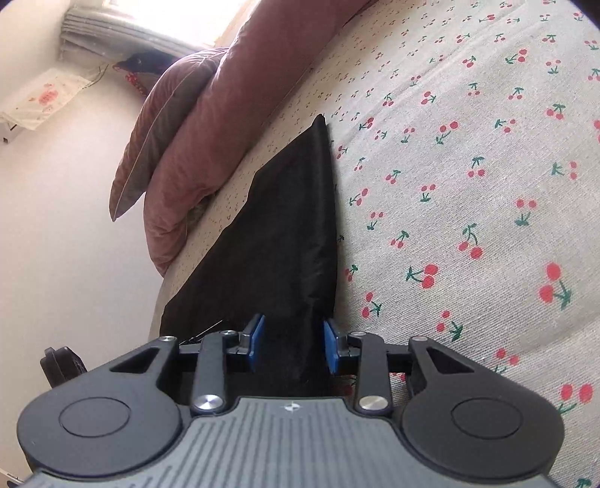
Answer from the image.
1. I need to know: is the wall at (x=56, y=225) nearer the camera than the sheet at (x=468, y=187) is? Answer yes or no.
no
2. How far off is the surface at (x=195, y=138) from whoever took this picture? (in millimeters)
Looks like 577 millimeters.
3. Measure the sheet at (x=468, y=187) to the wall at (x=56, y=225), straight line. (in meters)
Close to 1.893 meters.
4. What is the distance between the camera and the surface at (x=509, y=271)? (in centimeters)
Maybe 8.8 centimeters.
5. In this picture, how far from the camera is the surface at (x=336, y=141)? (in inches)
Maybe 10.2 inches.
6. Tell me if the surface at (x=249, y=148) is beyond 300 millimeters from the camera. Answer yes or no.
yes
